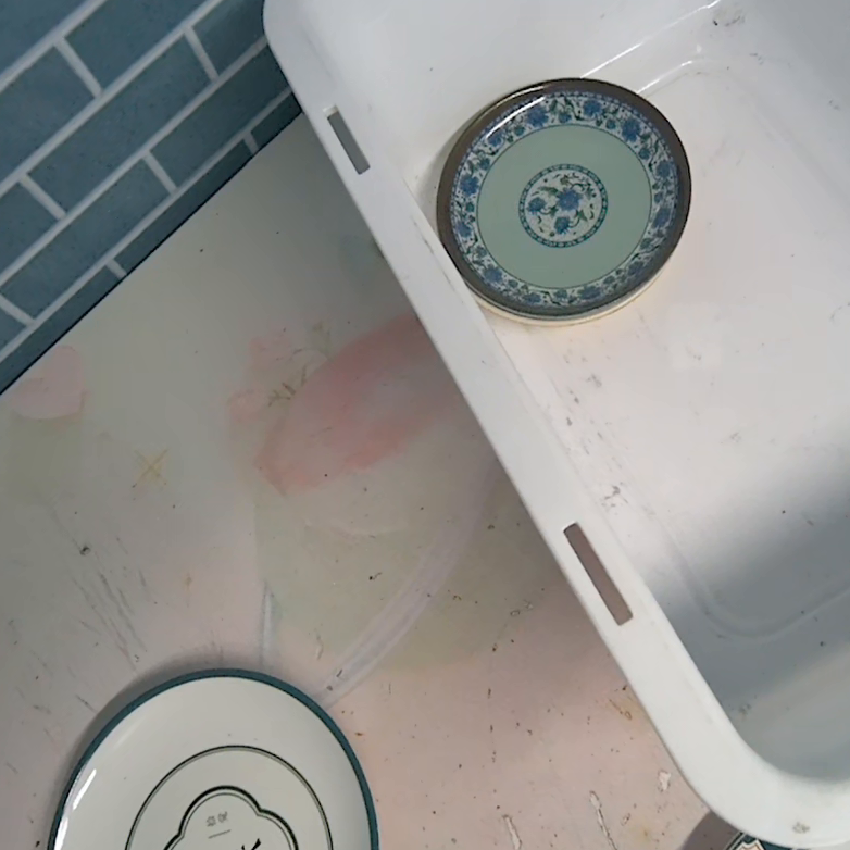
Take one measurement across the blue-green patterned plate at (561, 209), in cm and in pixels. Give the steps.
Actual span ≈ 14.5 cm
Edges: (499, 100), (629, 295)
Span in the image = sqrt((629 - 499)^2 + (295 - 100)^2) = 234 px
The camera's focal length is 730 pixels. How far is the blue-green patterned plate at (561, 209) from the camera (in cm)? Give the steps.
Distance = focal length * actual span / span in the image = 730 * 14.5 / 234 = 45.2 cm
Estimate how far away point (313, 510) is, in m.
0.44
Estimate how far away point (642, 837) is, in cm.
36.9
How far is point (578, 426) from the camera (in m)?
0.42
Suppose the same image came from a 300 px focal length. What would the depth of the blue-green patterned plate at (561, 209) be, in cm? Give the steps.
Distance = focal length * actual span / span in the image = 300 * 14.5 / 234 = 18.6 cm
